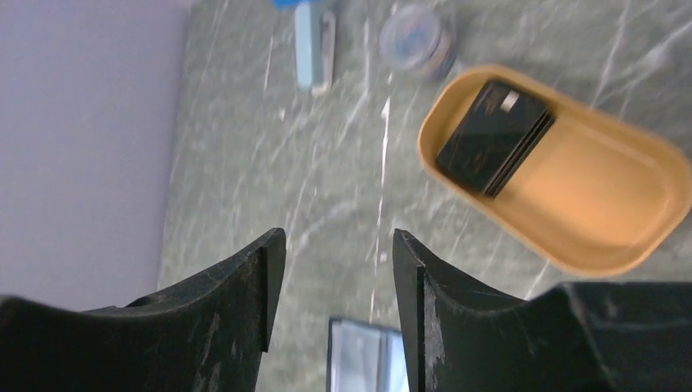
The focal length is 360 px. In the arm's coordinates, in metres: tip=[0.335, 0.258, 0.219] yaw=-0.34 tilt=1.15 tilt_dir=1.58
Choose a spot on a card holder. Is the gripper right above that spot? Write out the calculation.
Card holder: pixel (367, 359)
Where the gripper would land: (491, 245)
Offset right in the image ≈ -0.129 m
Offset up in the image ≈ -0.117 m
Image right, in the arm's axes = (cos(yaw), sin(yaw)) = (cos(-0.34), sin(-0.34)) = (0.943, -0.333)
Image up, in the arm's axes = (-sin(yaw), cos(yaw)) = (0.333, 0.943)
Move = offset right * image right + offset up * image up = -0.129 * (0.943, -0.333) + (-0.117) * (0.333, 0.943) = (-0.161, -0.067) m
New position = tip + move = (0.335, 0.258) + (-0.161, -0.067) = (0.174, 0.191) m
Length of the move = sqrt((-0.161)^2 + (-0.067)^2) = 0.174 m
Lined up (within 0.02 m)? 0.174 >= 0.02, so no
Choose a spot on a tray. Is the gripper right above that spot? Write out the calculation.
Tray: pixel (605, 205)
Where the gripper would land: (491, 245)
Offset right in the image ≈ 0.087 m
Offset up in the image ≈ 0.029 m
Image right, in the arm's axes = (cos(yaw), sin(yaw)) = (cos(-0.34), sin(-0.34)) = (0.943, -0.333)
Image up, in the arm's axes = (-sin(yaw), cos(yaw)) = (0.333, 0.943)
Move = offset right * image right + offset up * image up = 0.087 * (0.943, -0.333) + 0.029 * (0.333, 0.943) = (0.092, -0.002) m
New position = tip + move = (0.335, 0.258) + (0.092, -0.002) = (0.427, 0.256) m
Length of the move = sqrt(0.092^2 + (-0.002)^2) = 0.092 m
Lined up (within 0.02 m)? 0.092 >= 0.02, so no
